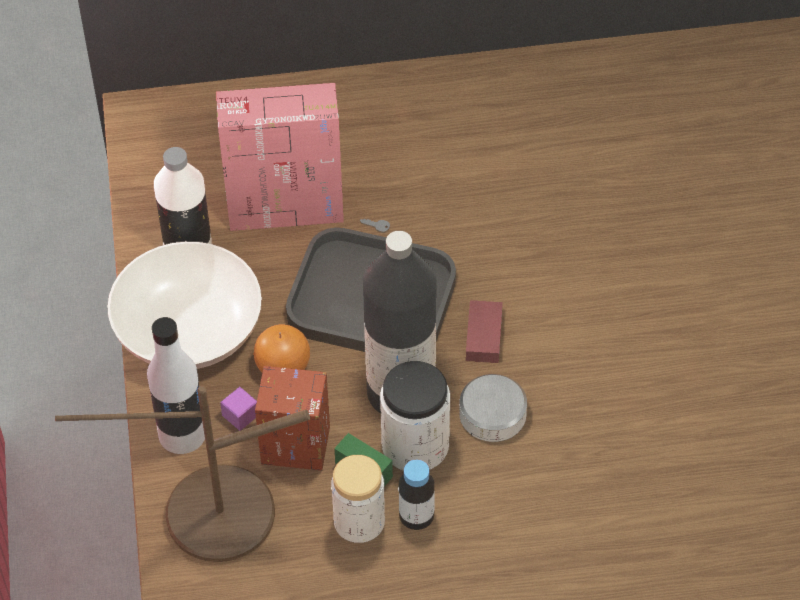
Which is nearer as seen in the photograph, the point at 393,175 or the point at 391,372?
the point at 391,372

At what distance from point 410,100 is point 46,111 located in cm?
138.0

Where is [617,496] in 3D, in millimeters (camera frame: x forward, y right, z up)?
(2604, 269, -243)

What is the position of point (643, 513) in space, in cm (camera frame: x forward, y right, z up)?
(258.9, 29.9, -26.2)

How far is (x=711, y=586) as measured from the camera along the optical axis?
2.53 metres

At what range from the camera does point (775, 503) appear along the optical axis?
2596 mm

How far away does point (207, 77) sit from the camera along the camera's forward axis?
301.2cm

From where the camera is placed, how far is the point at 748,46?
305.1 centimetres

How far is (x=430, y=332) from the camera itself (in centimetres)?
255.6

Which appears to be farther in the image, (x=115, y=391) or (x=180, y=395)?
(x=115, y=391)

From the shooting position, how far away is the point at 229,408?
2.65 m

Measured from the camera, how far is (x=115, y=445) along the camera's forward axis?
370.6 centimetres

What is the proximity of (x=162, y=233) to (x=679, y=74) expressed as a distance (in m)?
0.78

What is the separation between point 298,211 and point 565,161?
1.260 ft

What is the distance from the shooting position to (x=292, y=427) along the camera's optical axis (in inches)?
100.66

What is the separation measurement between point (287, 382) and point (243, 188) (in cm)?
34.3

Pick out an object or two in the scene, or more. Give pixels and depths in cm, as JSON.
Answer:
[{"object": "cube", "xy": [239, 408], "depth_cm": 264.6}, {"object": "bowl", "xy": [187, 295], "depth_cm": 278.7}]

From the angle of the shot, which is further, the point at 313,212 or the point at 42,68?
the point at 42,68
